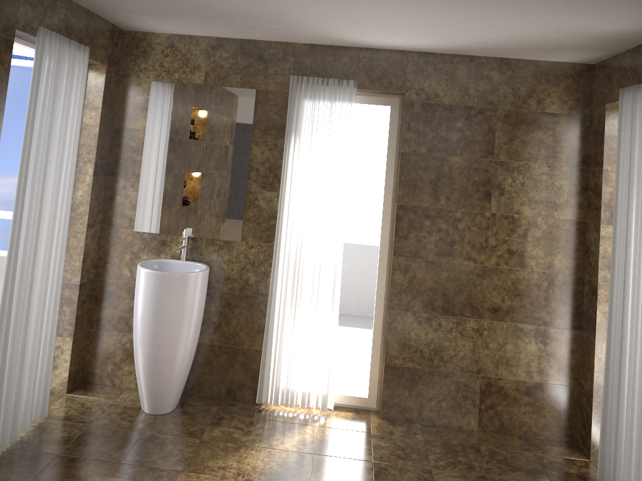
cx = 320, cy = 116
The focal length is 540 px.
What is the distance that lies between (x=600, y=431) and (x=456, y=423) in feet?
2.90

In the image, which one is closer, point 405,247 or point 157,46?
point 405,247

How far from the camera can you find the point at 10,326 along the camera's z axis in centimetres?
284

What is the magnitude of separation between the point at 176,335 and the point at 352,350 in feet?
7.08

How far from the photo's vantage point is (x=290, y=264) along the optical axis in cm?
372

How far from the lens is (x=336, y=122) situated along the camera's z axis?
3777mm

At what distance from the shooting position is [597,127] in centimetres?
358

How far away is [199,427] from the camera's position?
3.29 metres

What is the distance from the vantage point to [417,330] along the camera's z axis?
364cm

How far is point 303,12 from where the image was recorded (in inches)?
121

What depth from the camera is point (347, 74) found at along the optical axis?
383 centimetres

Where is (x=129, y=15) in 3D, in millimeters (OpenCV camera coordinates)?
(-1245, -651, 3523)

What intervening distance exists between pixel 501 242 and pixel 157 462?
2.44m

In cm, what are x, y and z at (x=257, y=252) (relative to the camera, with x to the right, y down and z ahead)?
(-44, 94, 376)

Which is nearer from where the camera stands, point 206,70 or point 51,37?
point 51,37

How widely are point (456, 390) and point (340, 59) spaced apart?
2362 mm

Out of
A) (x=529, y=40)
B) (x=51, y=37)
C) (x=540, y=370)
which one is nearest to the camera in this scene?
(x=51, y=37)

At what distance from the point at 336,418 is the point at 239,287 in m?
1.06

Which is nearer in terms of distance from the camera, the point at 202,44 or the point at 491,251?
the point at 491,251

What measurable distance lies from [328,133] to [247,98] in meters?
0.63

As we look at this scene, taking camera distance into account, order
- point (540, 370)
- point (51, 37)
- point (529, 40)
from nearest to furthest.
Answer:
1. point (51, 37)
2. point (529, 40)
3. point (540, 370)

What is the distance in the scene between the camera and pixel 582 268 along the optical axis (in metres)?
3.60

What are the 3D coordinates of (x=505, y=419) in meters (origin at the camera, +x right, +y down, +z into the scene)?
(1.21, 1.99, 3.55)
